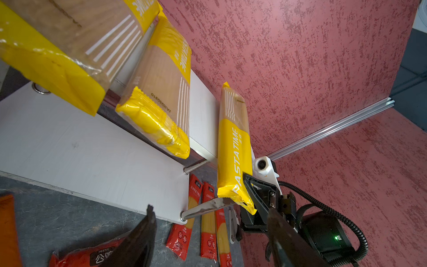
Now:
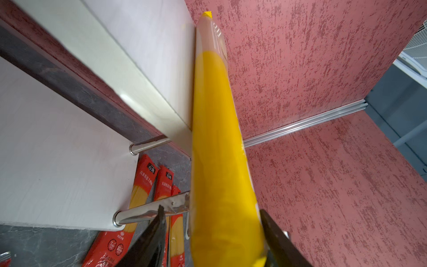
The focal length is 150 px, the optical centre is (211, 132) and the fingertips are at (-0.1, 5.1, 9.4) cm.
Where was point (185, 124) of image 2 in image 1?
[214, 156]
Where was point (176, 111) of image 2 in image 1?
[210, 152]
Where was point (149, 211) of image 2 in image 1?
[201, 209]
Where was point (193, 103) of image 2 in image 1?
[216, 146]
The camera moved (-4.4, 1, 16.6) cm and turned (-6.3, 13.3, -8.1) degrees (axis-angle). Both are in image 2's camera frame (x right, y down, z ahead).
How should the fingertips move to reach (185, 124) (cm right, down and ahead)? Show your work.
In image 1: (214, 156)
Lens distortion: small, but non-square pixels can throw off triangulation
Depth by eye ≈ 8.4 cm
Right of the camera = (x - centre x) · depth / focal length = (185 - 211) · 8.4 / 150 = -1.5 cm
Down from the camera = (y - centre y) · depth / focal length = (124 - 132) · 8.4 / 150 = -0.4 cm
From the fingertips = (right, down, depth) - fingertips = (-1.5, -0.4, 8.4) - (-0.1, 5.1, 9.4) = (-1.4, -5.5, -1.0) cm
If I closed now, would that point be between the fingertips? no
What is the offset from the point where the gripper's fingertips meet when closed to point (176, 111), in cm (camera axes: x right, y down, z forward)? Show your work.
In image 1: (210, 152)
Lens distortion: small, but non-square pixels can throw off triangulation
Depth by eye ≈ 7.6 cm
Right of the camera = (x - centre x) · depth / focal length = (176 - 211) · 7.6 / 150 = -1.8 cm
Down from the camera = (y - centre y) · depth / focal length = (111 - 132) · 7.6 / 150 = -1.1 cm
From the fingertips = (right, down, depth) - fingertips = (-1.8, -1.1, 7.6) - (-0.1, 5.1, 9.4) = (-1.7, -6.2, -1.8) cm
If I closed now, would that point be between the fingertips? no
